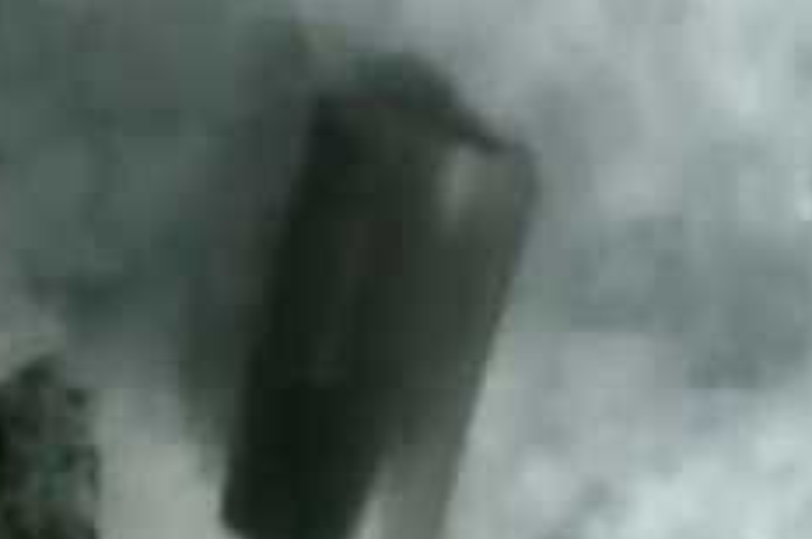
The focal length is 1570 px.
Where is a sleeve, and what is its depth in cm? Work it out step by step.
Pixel: (372, 323)
Edges: (263, 297), (485, 361)
Size in pixels = sqrt((485 - 263)^2 + (361 - 297)^2) = 231 px
True size ≈ 1.8 cm
Depth = focal length * true size / size in pixels = 1570 * 1.8 / 231 = 12.2 cm
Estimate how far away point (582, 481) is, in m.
0.13
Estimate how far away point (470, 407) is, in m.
0.12
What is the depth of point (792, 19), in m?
0.13
